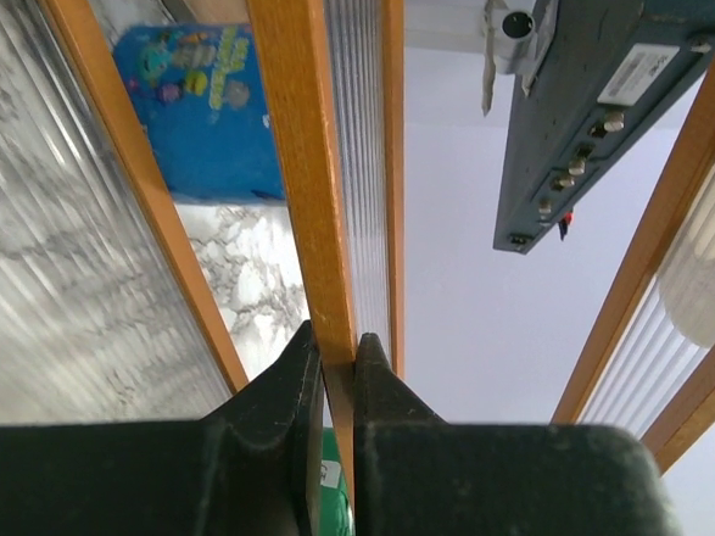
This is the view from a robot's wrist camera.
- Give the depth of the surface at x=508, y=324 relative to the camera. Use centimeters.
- 84.1 cm.
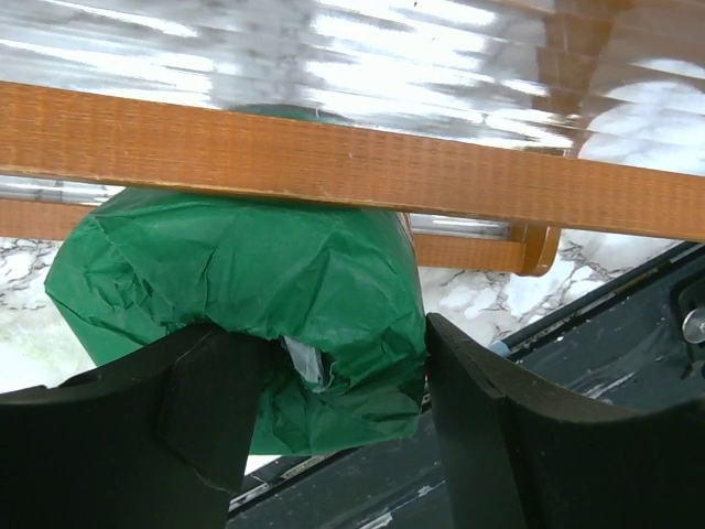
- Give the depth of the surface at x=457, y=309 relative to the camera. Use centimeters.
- 30.3 cm.
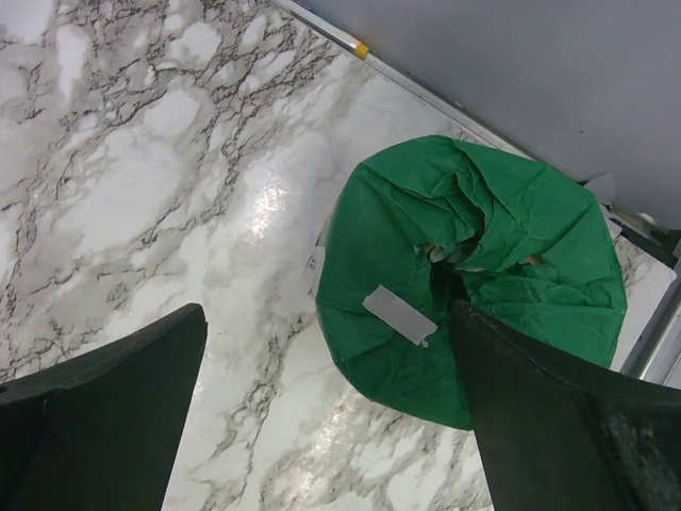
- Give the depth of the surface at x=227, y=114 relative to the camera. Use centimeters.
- 24.6 cm.
